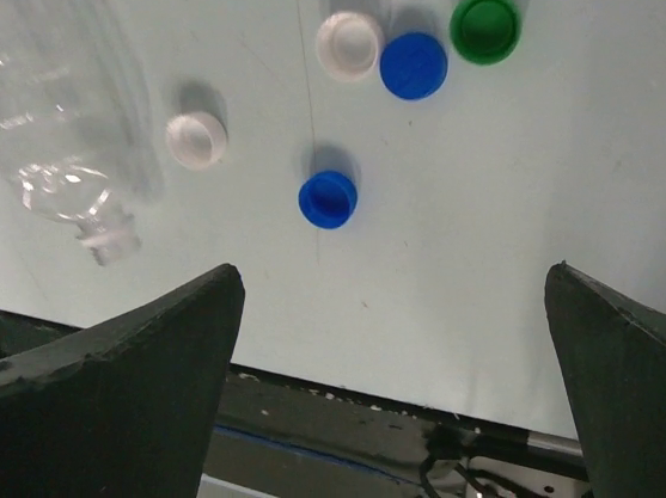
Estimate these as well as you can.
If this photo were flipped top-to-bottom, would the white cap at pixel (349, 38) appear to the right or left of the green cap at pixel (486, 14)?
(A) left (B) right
A
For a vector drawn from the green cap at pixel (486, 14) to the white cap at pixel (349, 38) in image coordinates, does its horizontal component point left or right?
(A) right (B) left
B
